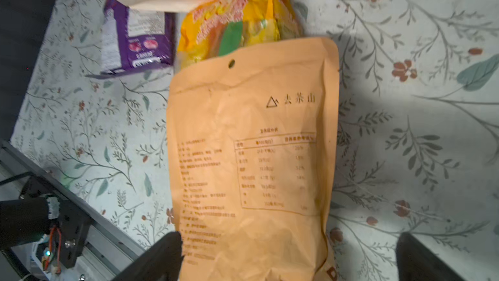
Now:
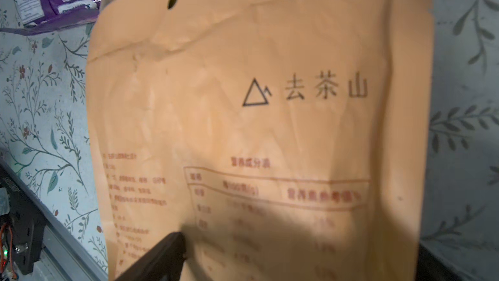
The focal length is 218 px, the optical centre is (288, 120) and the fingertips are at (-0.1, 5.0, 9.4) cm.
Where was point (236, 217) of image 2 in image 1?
[262, 157]
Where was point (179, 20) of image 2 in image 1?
[235, 73]
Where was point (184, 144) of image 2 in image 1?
[235, 129]
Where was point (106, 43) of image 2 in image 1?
[188, 83]
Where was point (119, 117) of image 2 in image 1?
[197, 120]
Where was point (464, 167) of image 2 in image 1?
[374, 142]
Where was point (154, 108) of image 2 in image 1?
[220, 113]
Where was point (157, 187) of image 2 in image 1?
[216, 155]
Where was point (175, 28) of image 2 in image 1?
[233, 76]
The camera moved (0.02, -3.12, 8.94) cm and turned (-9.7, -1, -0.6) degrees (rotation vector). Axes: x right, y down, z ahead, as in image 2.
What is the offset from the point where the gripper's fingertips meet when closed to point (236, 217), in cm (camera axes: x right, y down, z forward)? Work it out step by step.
In image 1: (262, 157)
Lens distortion: small
Without the rotation = (262, 157) rotated by (9.7, 1, 0.6) degrees = (266, 119)
Parallax in y = 119 - 217 = -98 px
Pixels from centre = 119 - 120 = -1 px
Depth = (focal length × move down - pixels from centre × move ahead) / parallax = (218 × (-3.12) - (-1) × 8.94) / (-98) = (-680.16 - (-8.94)) / (-98) = -671.22 / (-98) = 6.8 cm
Right of the camera ≈ -1.6 cm
Down from the camera ≈ 2.9 cm
Offset = (right, down, depth) - fingertips = (-1.6, 2.9, 6.8) - (-0.1, 5.0, 9.4) = (-1.5, -2.1, -2.6) cm
Would closing now pinch that exact spot? no
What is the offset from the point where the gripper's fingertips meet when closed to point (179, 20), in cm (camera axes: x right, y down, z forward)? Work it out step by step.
In image 1: (235, 73)
Lens distortion: small
Without the rotation = (235, 73) rotated by (9.7, 1, 0.6) degrees = (237, 32)
Parallax in x = 237 - 179 = 58 px
Pixels from centre = 237 - 288 = -51 px
Depth = (focal length × move right - pixels from centre × move ahead) / parallax = (218 × 0.02 - (-51) × 8.94) / 58 = (4.36 - (-455.94)) / 58 = 460.3 / 58 = 7.9 cm
Right of the camera ≈ -4.0 cm
Down from the camera ≈ -3.4 cm
Offset = (right, down, depth) - fingertips = (-4.0, -3.4, 7.9) - (-0.1, 5.0, 9.4) = (-3.9, -8.4, -1.5) cm
Would closing now pinch that exact spot? no
